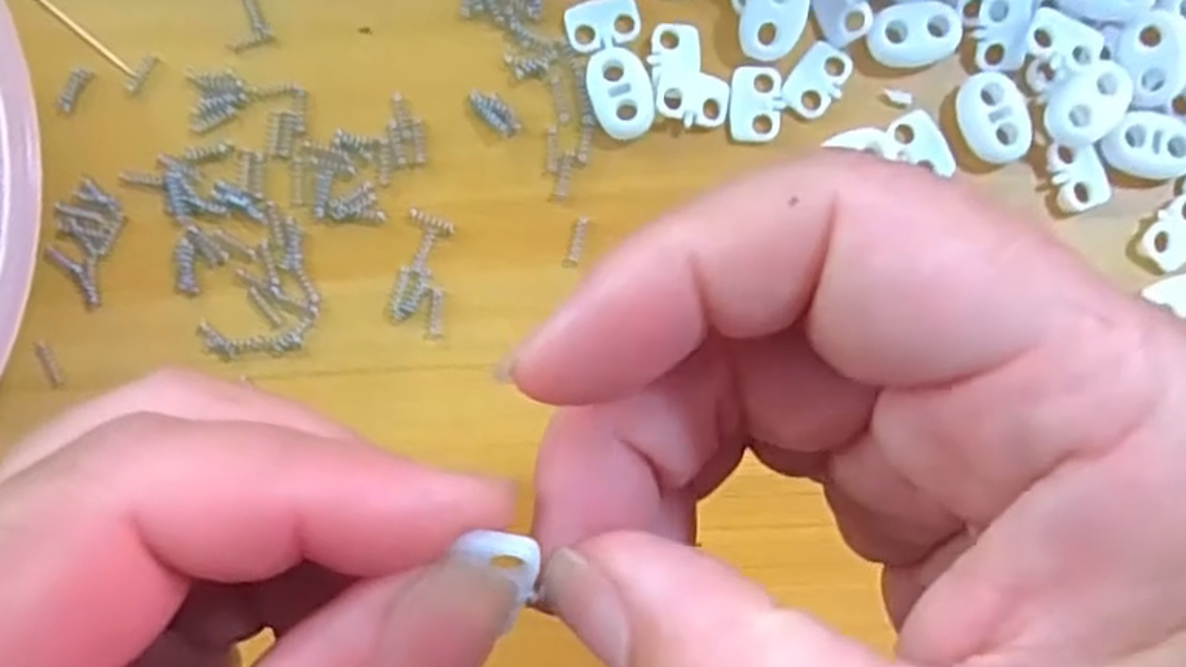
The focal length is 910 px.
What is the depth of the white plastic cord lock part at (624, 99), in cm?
22.4
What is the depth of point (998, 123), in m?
0.217
